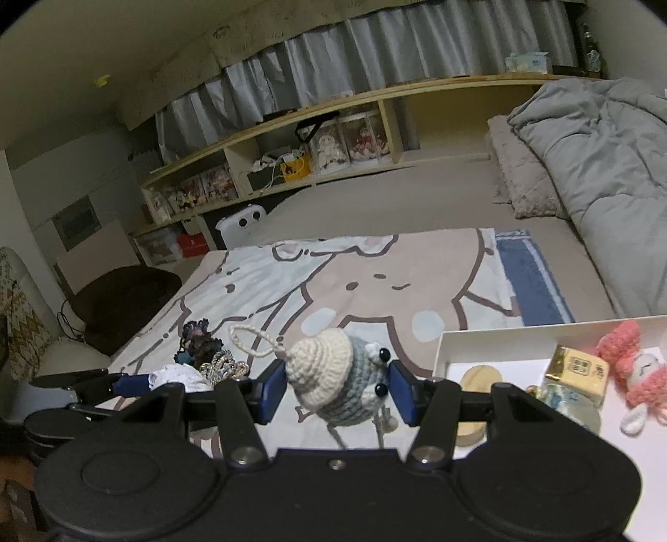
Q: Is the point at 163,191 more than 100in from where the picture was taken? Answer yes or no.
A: no
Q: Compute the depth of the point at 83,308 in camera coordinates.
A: ~39.2in
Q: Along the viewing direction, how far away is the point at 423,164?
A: ~40.2in
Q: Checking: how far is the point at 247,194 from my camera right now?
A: ~52.5in
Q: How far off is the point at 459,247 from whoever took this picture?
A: ~20.7in
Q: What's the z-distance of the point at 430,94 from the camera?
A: ~41.7in
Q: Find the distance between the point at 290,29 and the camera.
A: ~40.7in
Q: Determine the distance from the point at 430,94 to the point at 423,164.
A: ~14.4in
